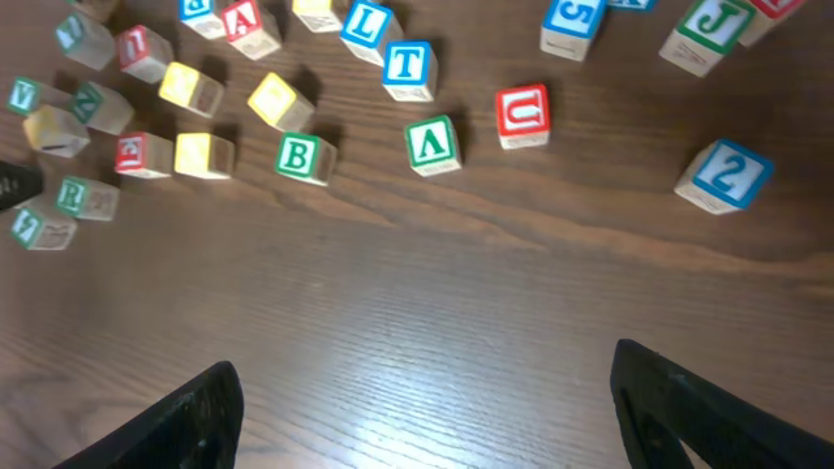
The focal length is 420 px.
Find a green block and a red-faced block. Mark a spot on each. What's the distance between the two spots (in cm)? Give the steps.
Green block: pixel (717, 20), depth ≈ 23.3 cm
Red-faced block: pixel (523, 110), depth ≈ 25.7 cm
Difference in the image plane ≈ 11.2 cm
Depth difference = 25.7 - 23.3 = 2.4 cm
Distance = √(difference in the image plane² + depth difference²) = √(11.2² + 2.4²) = 11.5 cm
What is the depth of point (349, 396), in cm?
30.6
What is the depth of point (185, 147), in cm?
32.0
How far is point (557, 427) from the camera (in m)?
0.269
